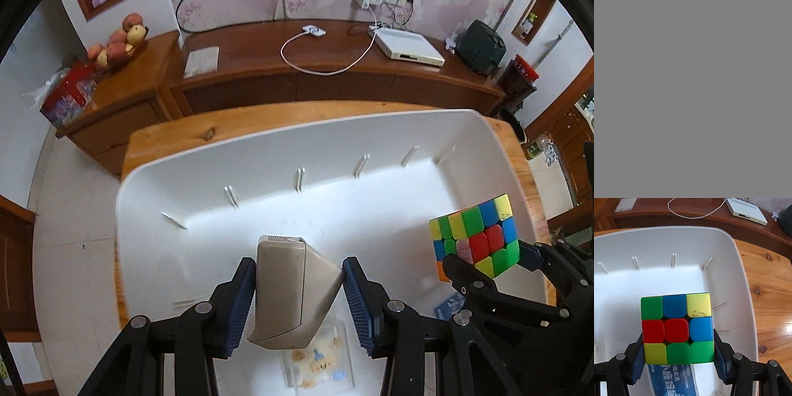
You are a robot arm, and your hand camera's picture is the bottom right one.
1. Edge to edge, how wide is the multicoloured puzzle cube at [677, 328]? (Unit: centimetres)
About 5.1 cm
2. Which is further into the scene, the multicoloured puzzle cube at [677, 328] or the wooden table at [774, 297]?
The wooden table
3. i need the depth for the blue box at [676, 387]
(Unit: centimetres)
About 13.0 cm
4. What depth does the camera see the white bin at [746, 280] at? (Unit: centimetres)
About 11.8 cm
